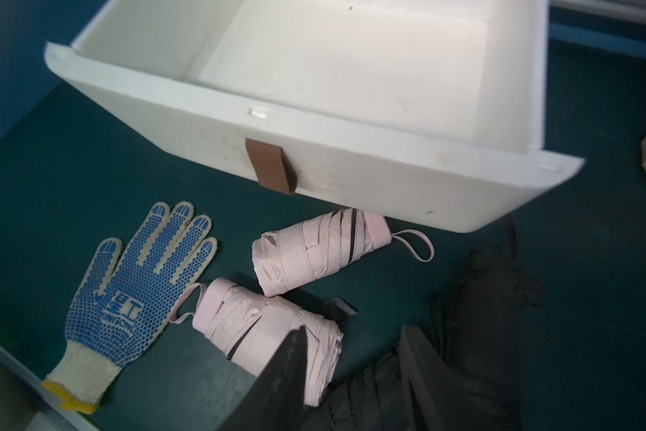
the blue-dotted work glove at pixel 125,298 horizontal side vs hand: Left.
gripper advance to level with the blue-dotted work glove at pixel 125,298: 15.7 centimetres.
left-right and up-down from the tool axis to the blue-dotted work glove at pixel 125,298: 27.4 centimetres to the left, then 13.6 centimetres down.
